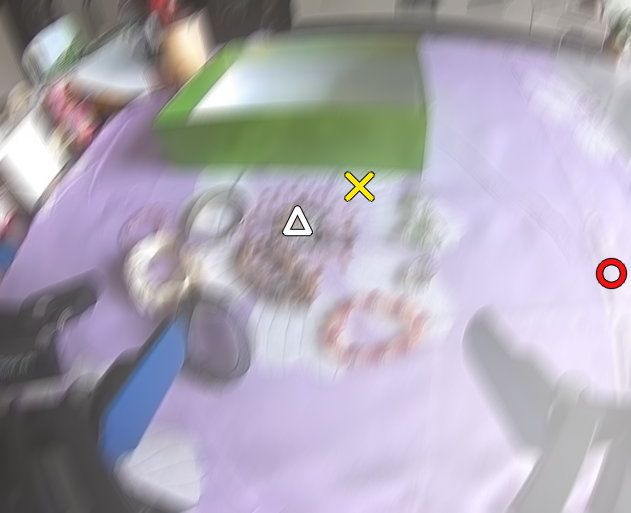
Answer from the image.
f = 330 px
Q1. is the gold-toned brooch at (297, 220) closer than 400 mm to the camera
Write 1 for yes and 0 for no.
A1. 1

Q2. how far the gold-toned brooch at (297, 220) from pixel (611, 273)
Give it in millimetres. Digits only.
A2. 292

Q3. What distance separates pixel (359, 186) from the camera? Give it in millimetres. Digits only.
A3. 305

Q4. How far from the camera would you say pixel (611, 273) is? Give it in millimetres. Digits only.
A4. 207

